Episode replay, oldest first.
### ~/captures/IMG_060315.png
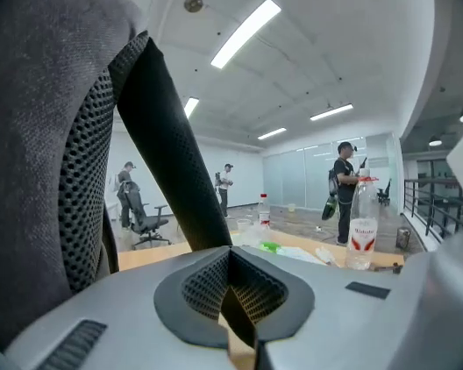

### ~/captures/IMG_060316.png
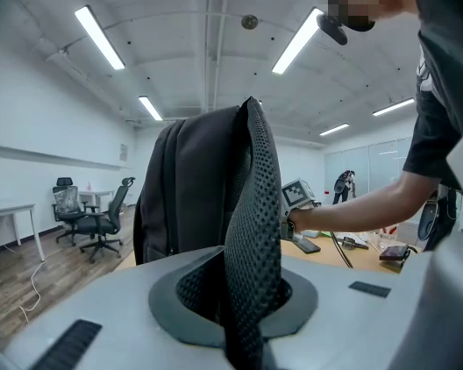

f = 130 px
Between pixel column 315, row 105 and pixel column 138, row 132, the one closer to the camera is pixel column 315, row 105.
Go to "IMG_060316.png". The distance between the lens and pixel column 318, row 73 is 2.3 metres.
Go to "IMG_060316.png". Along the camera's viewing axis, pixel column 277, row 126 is 4.8 metres out.
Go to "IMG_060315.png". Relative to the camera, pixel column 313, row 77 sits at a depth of 2.5 metres.
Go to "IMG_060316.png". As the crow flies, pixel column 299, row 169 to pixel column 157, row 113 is 5.6 metres.
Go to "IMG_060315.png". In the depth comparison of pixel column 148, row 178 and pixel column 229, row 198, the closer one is pixel column 148, row 178.
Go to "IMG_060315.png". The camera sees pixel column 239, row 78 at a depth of 2.8 metres.
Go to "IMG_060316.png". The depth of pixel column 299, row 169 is 5.4 metres.
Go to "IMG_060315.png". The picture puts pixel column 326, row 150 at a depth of 4.1 metres.
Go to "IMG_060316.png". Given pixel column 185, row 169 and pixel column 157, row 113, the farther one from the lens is pixel column 157, row 113.
